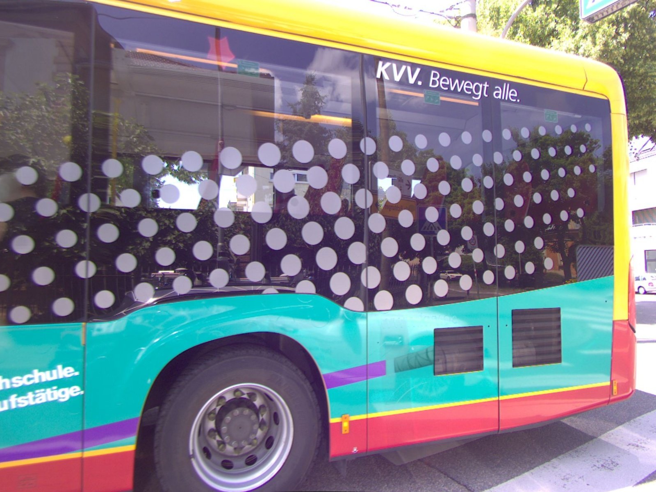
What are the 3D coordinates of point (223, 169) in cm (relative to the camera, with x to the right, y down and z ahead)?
(-59, -41, 225)

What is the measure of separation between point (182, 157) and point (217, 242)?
0.48 metres

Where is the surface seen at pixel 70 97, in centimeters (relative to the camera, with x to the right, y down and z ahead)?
(-133, -73, 208)

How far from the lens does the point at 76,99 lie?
1.97 metres

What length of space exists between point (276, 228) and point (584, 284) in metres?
2.46

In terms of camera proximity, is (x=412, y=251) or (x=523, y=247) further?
(x=523, y=247)

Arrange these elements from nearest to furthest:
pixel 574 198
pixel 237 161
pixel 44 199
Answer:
1. pixel 44 199
2. pixel 237 161
3. pixel 574 198

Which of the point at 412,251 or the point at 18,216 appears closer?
the point at 18,216

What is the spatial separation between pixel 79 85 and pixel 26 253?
2.76 feet

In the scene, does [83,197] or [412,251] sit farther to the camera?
[412,251]

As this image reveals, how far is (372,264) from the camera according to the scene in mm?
2572

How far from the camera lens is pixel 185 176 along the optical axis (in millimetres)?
2207

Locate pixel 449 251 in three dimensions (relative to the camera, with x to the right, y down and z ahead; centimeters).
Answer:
(83, 4, 278)

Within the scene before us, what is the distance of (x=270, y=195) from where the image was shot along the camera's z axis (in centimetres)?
235

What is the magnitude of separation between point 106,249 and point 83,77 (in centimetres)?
87

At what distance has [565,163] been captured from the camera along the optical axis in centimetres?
361

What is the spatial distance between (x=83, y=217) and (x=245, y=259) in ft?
2.77

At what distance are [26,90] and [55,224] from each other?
214 cm

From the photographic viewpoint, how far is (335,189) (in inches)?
100

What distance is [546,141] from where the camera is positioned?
318cm

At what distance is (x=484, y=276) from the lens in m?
2.87

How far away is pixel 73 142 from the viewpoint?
202 cm

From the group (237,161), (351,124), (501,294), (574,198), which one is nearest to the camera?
(237,161)
